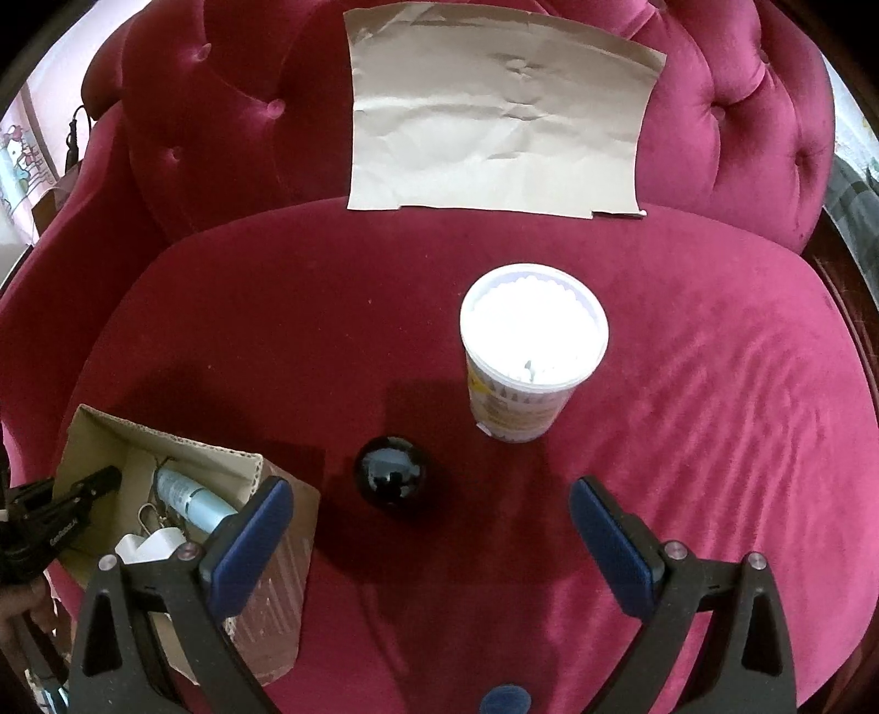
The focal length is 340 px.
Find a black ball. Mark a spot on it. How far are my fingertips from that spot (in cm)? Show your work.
Where the fingertips would meet: pixel (437, 473), depth ≈ 12.9 cm
Black ball: pixel (391, 478), depth ≈ 14.8 cm
Ahead = object depth - fingertip depth = 14.8 - 12.9 = 1.9 cm
Right of the fingertips ≈ -2.0 cm
Down from the fingertips ≈ 0.8 cm
Straight-line distance = √(ahead² + right² + down²) = √(1.9² + (-2.0)² + 0.8²) = 2.9 cm
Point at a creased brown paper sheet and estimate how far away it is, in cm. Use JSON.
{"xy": [494, 110], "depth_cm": 25.3}
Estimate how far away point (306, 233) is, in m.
0.307
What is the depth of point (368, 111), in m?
0.258
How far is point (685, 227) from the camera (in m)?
0.267
